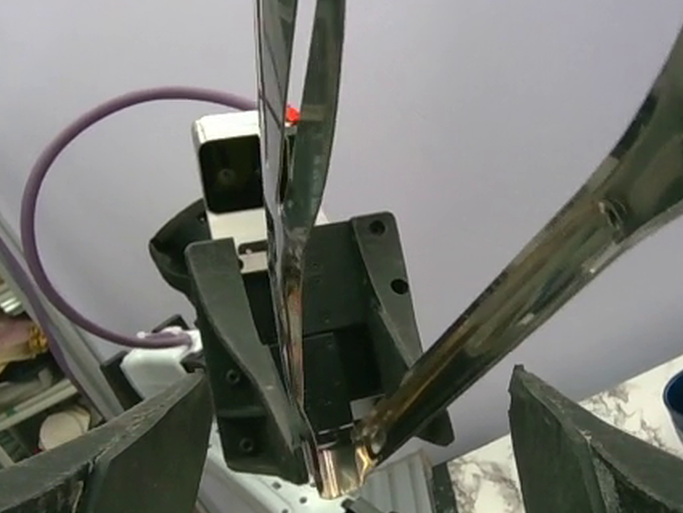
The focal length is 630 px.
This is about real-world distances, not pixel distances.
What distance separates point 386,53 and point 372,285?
47.6cm

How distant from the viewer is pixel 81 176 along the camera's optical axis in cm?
73.5

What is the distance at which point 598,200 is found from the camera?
144 mm

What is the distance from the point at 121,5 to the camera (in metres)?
0.679

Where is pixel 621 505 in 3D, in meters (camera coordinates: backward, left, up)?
(-0.072, -0.034, -0.030)

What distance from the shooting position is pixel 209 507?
2.803 feet

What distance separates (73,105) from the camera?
70.8 centimetres

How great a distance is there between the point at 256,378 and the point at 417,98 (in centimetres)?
53.0

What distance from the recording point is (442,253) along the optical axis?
0.749 metres

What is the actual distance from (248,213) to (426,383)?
154mm

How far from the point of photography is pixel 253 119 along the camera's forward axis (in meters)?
0.299

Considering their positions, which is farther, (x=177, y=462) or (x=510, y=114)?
(x=510, y=114)

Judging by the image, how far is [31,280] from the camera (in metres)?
0.751

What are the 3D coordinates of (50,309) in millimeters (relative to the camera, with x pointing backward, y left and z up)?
(-754, 338, -63)

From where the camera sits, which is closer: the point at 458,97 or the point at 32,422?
the point at 458,97

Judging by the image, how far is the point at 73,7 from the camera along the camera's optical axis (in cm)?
68.1

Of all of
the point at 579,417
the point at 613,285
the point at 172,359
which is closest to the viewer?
the point at 579,417

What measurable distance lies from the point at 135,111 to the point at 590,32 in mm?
502

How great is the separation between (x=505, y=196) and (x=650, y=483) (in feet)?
2.229

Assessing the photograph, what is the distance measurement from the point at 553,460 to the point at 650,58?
70.9 centimetres

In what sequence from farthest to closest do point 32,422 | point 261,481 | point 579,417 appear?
point 32,422 → point 261,481 → point 579,417

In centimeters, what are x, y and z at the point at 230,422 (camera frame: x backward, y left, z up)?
(-26.7, 4.7, -7.0)

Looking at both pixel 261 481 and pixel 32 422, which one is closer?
pixel 261 481
